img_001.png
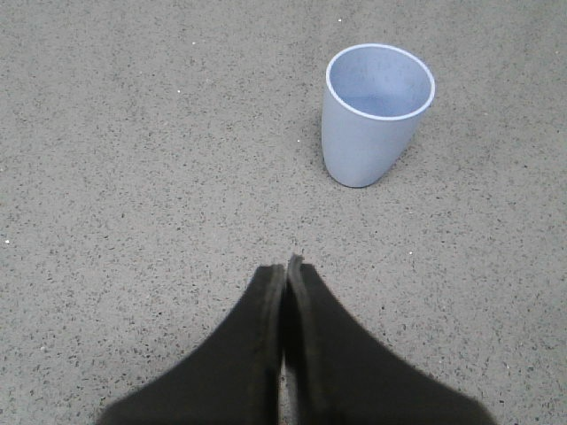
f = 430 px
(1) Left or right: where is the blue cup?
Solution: right
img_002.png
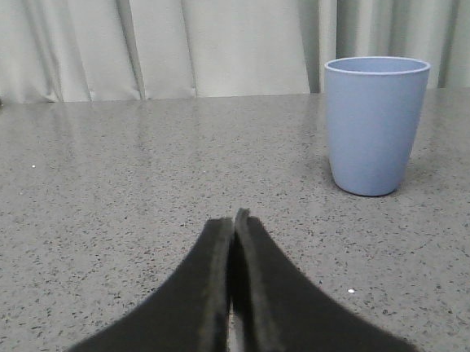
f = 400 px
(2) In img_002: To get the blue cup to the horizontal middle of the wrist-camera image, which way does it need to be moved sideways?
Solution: left
